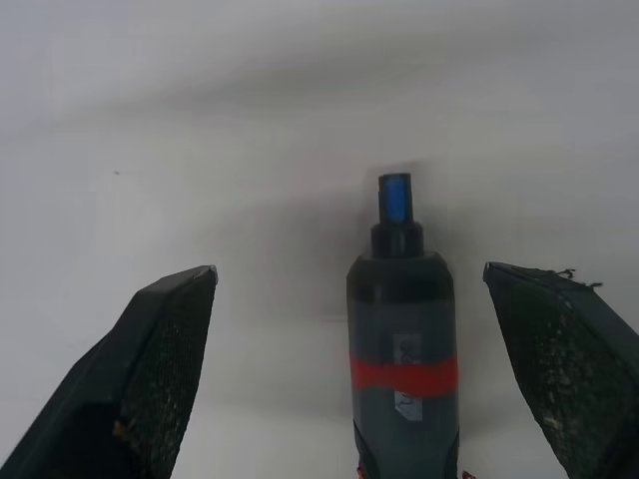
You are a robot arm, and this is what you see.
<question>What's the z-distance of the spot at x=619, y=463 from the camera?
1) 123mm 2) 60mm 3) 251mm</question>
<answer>2</answer>
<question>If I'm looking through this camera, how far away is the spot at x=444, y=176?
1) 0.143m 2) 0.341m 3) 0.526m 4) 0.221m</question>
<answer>1</answer>
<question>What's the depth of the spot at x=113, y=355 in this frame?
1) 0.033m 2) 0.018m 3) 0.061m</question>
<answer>3</answer>
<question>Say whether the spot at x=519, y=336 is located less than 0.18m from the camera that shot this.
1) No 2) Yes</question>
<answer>2</answer>
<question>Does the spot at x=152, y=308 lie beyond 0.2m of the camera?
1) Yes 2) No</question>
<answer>2</answer>
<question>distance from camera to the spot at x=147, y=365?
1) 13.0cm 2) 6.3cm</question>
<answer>2</answer>
